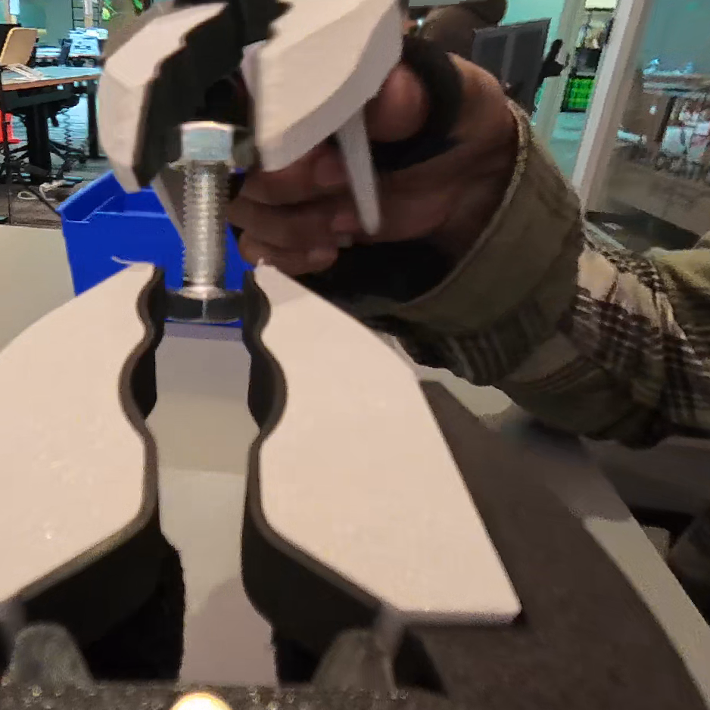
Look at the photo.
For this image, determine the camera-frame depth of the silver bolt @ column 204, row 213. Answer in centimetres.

The camera is 12 centimeters from the silver bolt @ column 204, row 213.

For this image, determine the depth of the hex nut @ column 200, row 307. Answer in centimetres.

The camera is 12 centimeters from the hex nut @ column 200, row 307.

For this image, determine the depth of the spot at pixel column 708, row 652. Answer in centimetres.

The camera is 32 centimeters from the spot at pixel column 708, row 652.

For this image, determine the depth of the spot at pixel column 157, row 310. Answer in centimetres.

The camera is 12 centimeters from the spot at pixel column 157, row 310.

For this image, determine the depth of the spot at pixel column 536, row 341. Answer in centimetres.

The camera is 34 centimeters from the spot at pixel column 536, row 341.

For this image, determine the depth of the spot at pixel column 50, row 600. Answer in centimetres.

The camera is 6 centimeters from the spot at pixel column 50, row 600.

